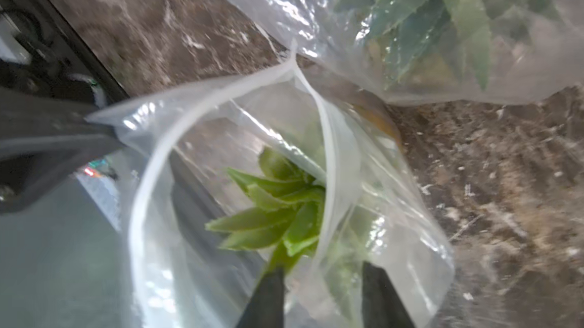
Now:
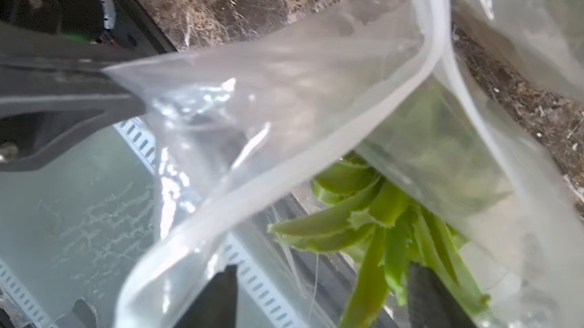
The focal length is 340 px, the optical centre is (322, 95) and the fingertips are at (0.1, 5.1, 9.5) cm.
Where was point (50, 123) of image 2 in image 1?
[39, 166]
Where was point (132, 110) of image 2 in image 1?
[105, 148]
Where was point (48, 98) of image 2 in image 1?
[47, 139]
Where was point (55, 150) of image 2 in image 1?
[39, 189]
